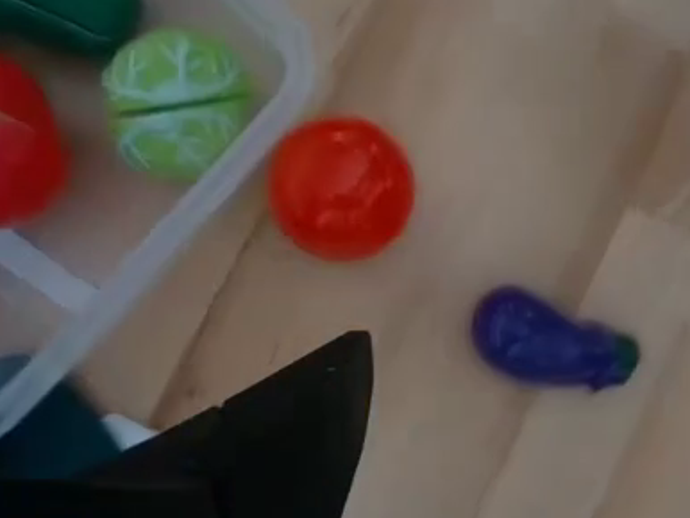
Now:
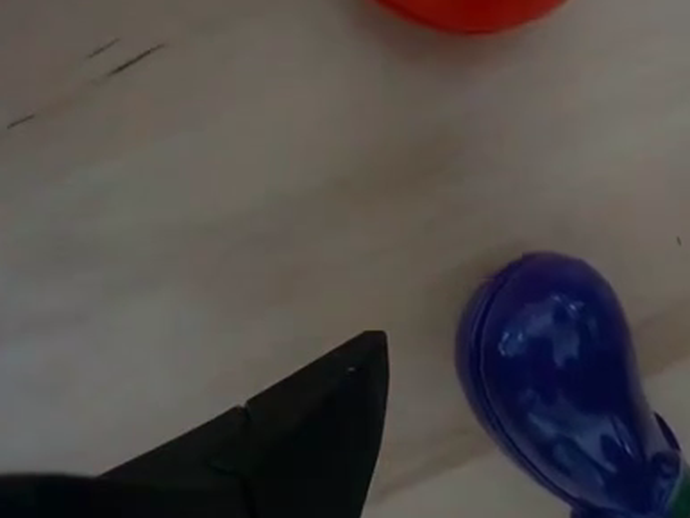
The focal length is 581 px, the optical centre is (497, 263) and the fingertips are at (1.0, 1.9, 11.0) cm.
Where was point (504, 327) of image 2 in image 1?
[490, 333]
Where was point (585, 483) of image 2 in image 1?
[576, 371]
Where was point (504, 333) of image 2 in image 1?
[492, 335]
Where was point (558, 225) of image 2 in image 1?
[487, 276]
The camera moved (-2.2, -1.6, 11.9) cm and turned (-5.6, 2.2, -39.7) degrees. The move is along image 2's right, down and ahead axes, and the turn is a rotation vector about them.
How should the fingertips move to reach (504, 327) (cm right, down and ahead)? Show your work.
In image 1: (490, 333)
Lens distortion: small
Without the rotation = (490, 333) rotated by (5.6, -2.2, 39.7) degrees = (445, 252)
Shift in y = 252 - 327 = -75 px
Pixels from centre = 252 - 263 = -11 px
Depth = (focal length · move down - pixels from centre · move ahead) / shift = (581 · (-1.6) - (-11) · 11.9) / (-75) = (-929.6 - (-130.9)) / (-75) = -798.7 / (-75) = 10.6 cm
Right of the camera = (x - centre x) · depth / focal length = (504 - 497) · 10.6 / 581 = 0.1 cm
Down from the camera = (y - centre y) · depth / focal length = (327 - 263) · 10.6 / 581 = 1.2 cm
From the fingertips = (right, down, depth) - fingertips = (0.1, 1.2, 10.6) - (1.0, 1.9, 11.0) = (-0.9, -0.7, -0.4) cm
Between the fingers? yes
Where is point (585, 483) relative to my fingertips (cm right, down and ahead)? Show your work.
In image 1: (576, 371)
Lens distortion: small
Without the rotation = (576, 371) rotated by (5.6, -2.2, 39.7) degrees = (487, 335)
Shift in y = 335 - 483 = -148 px
Pixels from centre = 335 - 263 = 72 px
Depth = (focal length · move down - pixels from centre · move ahead) / shift = (581 · (-1.6) - 72 · 11.9) / (-148) = (-929.6 - 856.8) / (-148) = -1786.4 / (-148) = 12.1 cm
Right of the camera = (x - centre x) · depth / focal length = (585 - 497) · 12.1 / 581 = 1.8 cm
Down from the camera = (y - centre y) · depth / focal length = (483 - 263) · 12.1 / 581 = 4.6 cm
From the fingertips = (right, down, depth) - fingertips = (1.8, 4.6, 12.1) - (1.0, 1.9, 11.0) = (0.8, 2.7, 1.1) cm
Between the fingers? no
